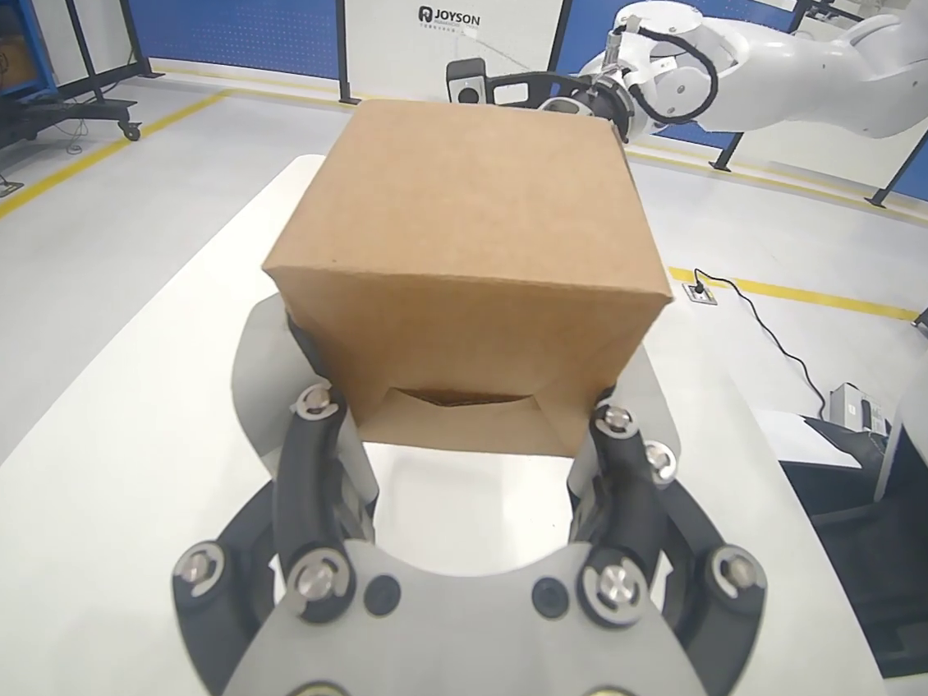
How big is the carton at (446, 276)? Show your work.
Physical span ≈ 8.1 cm
Opposite edges: (264, 262), (672, 294)
Span in pixels = sqrt((672 - 264)^2 + (294 - 262)^2) = 409 px
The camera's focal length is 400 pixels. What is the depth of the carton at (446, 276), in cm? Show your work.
Depth = focal length * physical span / span in pixels = 400 * 8.1 / 409 = 7.9 cm
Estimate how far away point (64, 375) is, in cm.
94.7
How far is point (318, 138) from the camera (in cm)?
228.8
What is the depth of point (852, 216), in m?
2.59
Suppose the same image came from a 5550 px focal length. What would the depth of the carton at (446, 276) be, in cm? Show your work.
Depth = focal length * physical span / span in pixels = 5550 * 8.1 / 409 = 109.9 cm
